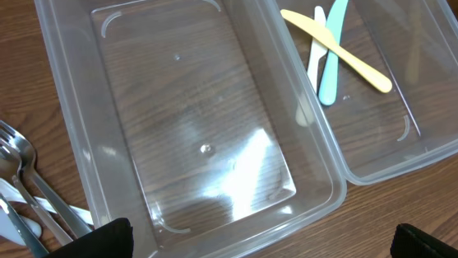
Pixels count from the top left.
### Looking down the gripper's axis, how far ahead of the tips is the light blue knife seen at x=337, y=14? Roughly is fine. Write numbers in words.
Thirty-three centimetres

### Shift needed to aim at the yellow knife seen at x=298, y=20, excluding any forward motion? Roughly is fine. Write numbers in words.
Right four centimetres and up six centimetres

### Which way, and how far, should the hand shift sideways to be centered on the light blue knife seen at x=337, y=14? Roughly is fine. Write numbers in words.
Right ten centimetres

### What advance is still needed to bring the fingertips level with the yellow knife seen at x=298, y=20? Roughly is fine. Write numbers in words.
Thirty centimetres

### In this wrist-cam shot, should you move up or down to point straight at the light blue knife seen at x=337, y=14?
Up

